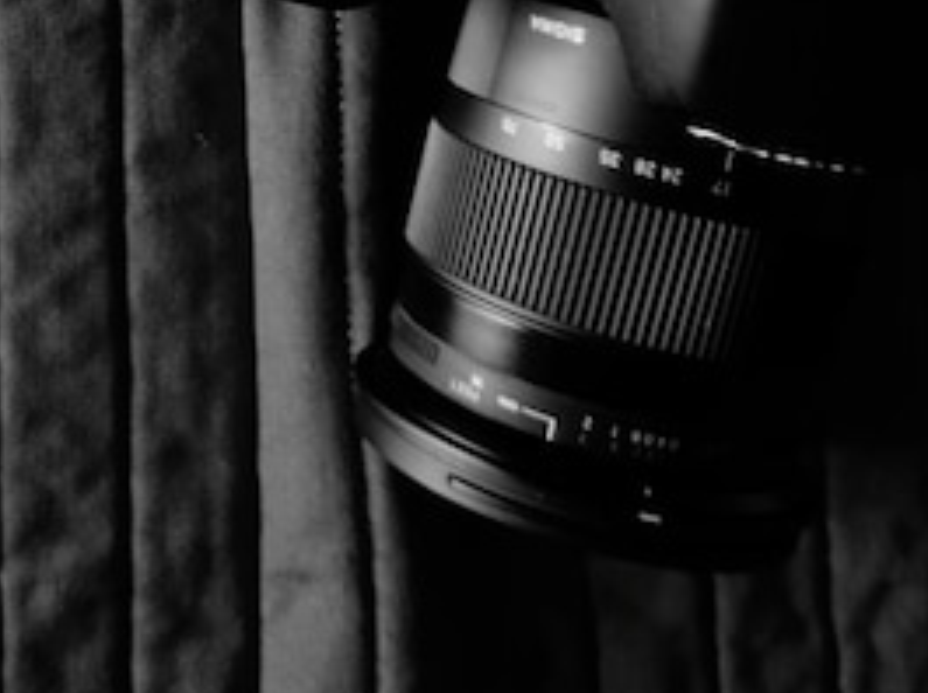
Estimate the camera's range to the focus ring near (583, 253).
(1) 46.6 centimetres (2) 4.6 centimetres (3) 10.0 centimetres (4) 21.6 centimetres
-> 1
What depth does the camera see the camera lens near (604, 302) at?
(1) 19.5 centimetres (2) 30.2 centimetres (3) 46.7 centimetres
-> 3
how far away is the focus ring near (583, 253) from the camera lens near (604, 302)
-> 0.8 centimetres
